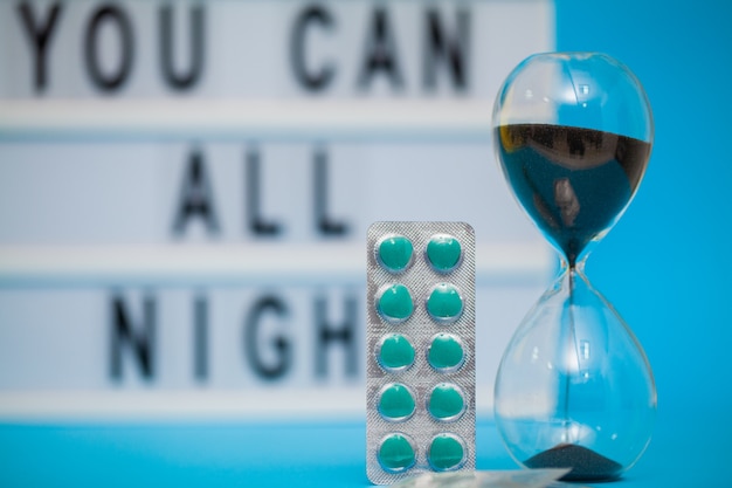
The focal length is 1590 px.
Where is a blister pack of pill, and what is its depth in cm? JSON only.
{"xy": [420, 349], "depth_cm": 55.3}
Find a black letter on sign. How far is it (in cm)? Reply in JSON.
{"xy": [323, 198], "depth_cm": 89.5}
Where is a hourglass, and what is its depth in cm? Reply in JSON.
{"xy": [574, 207], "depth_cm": 52.1}
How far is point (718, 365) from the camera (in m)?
0.838
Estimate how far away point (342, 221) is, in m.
0.897
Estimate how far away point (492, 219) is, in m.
0.889
